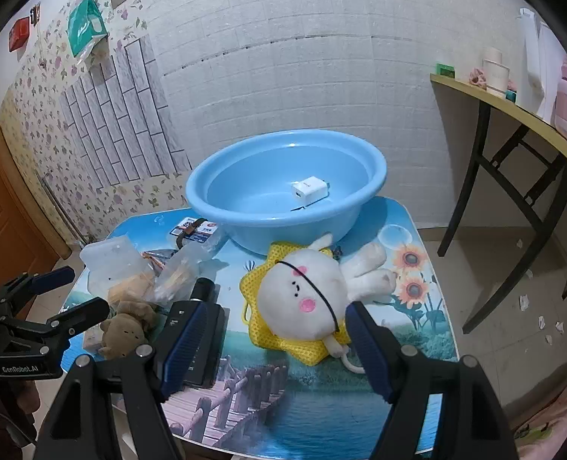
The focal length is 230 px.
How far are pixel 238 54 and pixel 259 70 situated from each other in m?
0.087

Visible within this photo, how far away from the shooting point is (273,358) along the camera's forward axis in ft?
0.608

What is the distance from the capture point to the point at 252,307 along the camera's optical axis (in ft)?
0.647

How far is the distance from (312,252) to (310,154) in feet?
0.772

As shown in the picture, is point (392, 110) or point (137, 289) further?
point (392, 110)

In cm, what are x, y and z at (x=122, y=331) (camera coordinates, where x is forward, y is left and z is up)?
(17.3, 16.1, -10.0)

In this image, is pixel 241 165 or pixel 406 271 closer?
pixel 406 271

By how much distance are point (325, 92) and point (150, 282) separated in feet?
2.239

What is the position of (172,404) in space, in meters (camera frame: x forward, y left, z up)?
(0.151, 0.103, -0.162)

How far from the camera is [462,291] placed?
718 millimetres

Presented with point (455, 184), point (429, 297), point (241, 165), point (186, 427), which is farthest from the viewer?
point (455, 184)

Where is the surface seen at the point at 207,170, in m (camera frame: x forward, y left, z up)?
(0.313, 0.109, 0.086)

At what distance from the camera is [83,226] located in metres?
1.166

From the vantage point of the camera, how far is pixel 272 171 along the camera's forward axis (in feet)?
1.257

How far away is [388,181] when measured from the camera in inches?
31.13

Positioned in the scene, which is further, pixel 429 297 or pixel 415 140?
pixel 415 140

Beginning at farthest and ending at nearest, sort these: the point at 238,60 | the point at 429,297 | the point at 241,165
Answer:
the point at 238,60 → the point at 241,165 → the point at 429,297

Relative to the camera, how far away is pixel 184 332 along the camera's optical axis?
8.0 cm

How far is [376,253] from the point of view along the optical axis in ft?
0.582

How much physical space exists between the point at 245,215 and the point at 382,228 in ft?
0.644

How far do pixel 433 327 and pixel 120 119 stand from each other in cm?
110.5

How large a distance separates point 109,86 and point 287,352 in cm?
104.6

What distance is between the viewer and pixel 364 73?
0.551 m
